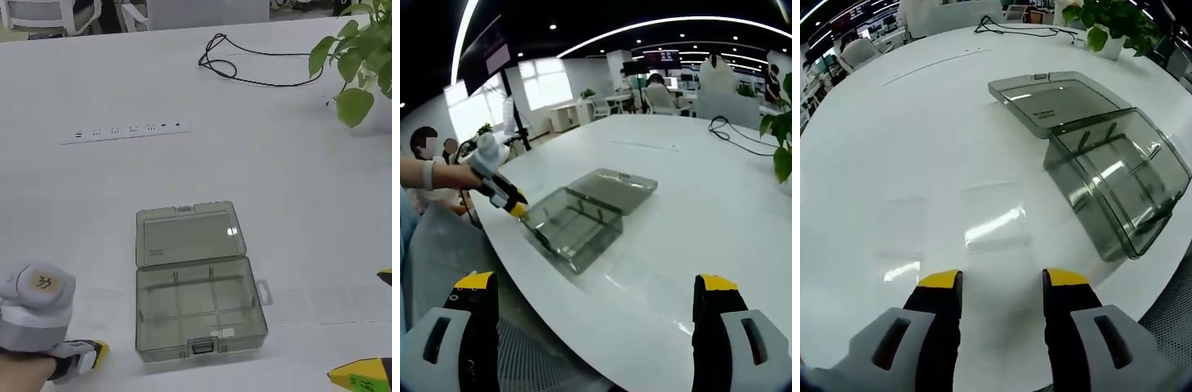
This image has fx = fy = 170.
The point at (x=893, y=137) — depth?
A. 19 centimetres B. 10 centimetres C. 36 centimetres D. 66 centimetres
A
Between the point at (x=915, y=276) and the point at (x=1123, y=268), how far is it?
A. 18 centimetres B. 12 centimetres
A
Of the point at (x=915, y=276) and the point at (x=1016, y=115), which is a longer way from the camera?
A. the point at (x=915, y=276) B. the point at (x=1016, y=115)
B
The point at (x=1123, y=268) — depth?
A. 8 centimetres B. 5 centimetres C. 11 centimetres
C
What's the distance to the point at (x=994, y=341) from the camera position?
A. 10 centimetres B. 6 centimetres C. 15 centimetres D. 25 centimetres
A
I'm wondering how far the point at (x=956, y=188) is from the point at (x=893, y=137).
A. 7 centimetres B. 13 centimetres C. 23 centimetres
B
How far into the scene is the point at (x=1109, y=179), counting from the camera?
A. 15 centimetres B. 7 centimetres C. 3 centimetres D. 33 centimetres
A
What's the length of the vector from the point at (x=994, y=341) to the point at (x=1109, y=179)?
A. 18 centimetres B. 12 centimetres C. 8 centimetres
A
